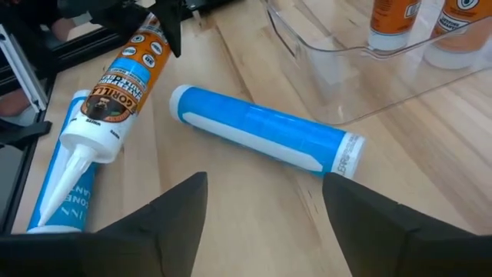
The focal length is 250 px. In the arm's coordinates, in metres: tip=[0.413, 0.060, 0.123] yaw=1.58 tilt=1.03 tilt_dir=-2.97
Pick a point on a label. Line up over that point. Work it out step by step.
Label: at (395, 12)
Going straight down, the gripper lands at: (296, 253)
Gap right in the picture: about 0.144 m
Gap up in the picture: about 0.232 m
Picture right, in the arm's axes = (cos(yaw), sin(yaw)) = (cos(1.58), sin(1.58)) = (-0.009, 1.000)
Picture up, in the arm's axes = (-sin(yaw), cos(yaw)) = (-1.000, -0.009)
Move = gap right * picture right + gap up * picture up = 0.144 * (-0.009, 1.000) + 0.232 * (-1.000, -0.009) = (-0.233, 0.142) m
Target = tip + move = (0.413, 0.060) + (-0.233, 0.142) = (0.180, 0.202) m
Length of the move = sqrt((-0.233)^2 + 0.142^2) = 0.273 m
Lined up before the move (within 0.02 m)? 0.273 >= 0.02, so no
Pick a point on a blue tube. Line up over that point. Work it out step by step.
Blue tube: at (300, 141)
Going straight down, the gripper lands at: (296, 253)
Gap right in the picture: about 0.018 m
Gap up in the picture: about 0.084 m
Picture right, in the arm's axes = (cos(yaw), sin(yaw)) = (cos(1.58), sin(1.58)) = (-0.009, 1.000)
Picture up, in the arm's axes = (-sin(yaw), cos(yaw)) = (-1.000, -0.009)
Move = gap right * picture right + gap up * picture up = 0.018 * (-0.009, 1.000) + 0.084 * (-1.000, -0.009) = (-0.084, 0.017) m
Target = tip + move = (0.413, 0.060) + (-0.084, 0.017) = (0.329, 0.077) m
Length of the move = sqrt((-0.084)^2 + 0.017^2) = 0.086 m
Lined up before the move (within 0.02 m)? 0.086 >= 0.02, so no
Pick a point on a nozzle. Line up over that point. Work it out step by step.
Nozzle: at (84, 154)
Going straight down, the gripper lands at: (296, 253)
Gap right in the picture: about -0.172 m
Gap up in the picture: about 0.074 m
Picture right, in the arm's axes = (cos(yaw), sin(yaw)) = (cos(1.58), sin(1.58)) = (-0.009, 1.000)
Picture up, in the arm's axes = (-sin(yaw), cos(yaw)) = (-1.000, -0.009)
Move = gap right * picture right + gap up * picture up = -0.172 * (-0.009, 1.000) + 0.074 * (-1.000, -0.009) = (-0.072, -0.173) m
Target = tip + move = (0.413, 0.060) + (-0.072, -0.173) = (0.341, -0.113) m
Length of the move = sqrt((-0.072)^2 + (-0.173)^2) = 0.187 m
Lined up before the move (within 0.02 m)? 0.187 >= 0.02, so no
